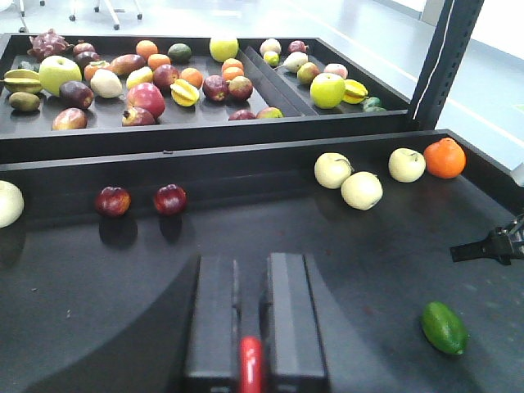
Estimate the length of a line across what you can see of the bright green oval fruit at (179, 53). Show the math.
Actual size ≈ 8.5 cm
Endpoints: (167, 53), (191, 53)
Apparent size = 191 - 167 = 24 px
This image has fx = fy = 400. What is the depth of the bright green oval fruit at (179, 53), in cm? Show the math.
Depth = focal length · actual size / apparent size = 400 · 8.5 / 24 = 141.7 cm
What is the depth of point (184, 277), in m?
0.099
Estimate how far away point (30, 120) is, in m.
1.037
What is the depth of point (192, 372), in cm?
7.2
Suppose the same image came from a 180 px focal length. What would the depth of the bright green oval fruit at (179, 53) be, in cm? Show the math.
Depth = focal length · actual size / apparent size = 180 · 8.5 / 24 = 63.8 cm
